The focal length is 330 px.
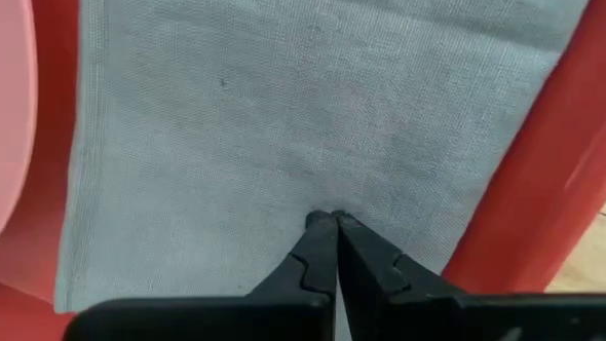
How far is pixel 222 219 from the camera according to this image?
0.117 m

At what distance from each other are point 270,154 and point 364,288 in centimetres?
5.1

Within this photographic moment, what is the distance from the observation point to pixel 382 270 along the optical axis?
0.067 metres

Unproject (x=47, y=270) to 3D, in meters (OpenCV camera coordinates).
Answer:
(-0.109, 0.043, 0.143)

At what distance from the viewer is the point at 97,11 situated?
0.096 metres

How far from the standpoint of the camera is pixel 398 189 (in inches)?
4.01

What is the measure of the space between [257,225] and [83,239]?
0.219 ft

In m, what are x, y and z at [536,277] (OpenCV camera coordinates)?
(0.067, 0.031, 0.094)

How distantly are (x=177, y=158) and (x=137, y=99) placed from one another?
0.87 inches

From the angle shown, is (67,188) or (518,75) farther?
(67,188)

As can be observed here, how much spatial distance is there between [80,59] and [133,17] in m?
0.023

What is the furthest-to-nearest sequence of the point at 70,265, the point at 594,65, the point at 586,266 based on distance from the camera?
the point at 70,265
the point at 586,266
the point at 594,65

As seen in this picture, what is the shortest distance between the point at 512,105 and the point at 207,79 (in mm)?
86

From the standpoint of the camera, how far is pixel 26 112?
9.6 cm

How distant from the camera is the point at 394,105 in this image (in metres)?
0.094

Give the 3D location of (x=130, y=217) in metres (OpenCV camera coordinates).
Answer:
(-0.062, 0.017, 0.121)

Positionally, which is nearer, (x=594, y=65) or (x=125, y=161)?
(x=594, y=65)

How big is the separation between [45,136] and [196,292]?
78mm

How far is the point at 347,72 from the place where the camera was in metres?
0.094

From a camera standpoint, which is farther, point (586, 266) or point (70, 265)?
point (70, 265)

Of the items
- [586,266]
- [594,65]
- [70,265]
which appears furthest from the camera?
[70,265]

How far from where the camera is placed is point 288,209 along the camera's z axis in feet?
0.366

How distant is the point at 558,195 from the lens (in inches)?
3.45
